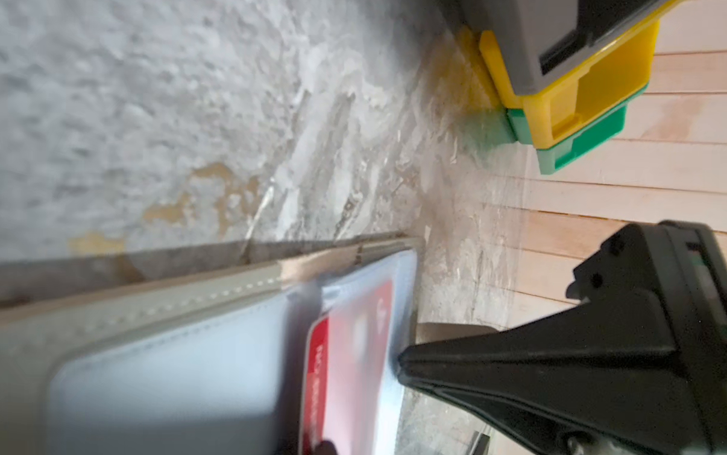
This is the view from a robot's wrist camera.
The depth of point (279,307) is 8.4cm.
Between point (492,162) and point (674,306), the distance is 18.5cm.
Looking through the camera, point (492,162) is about 31.5cm away.
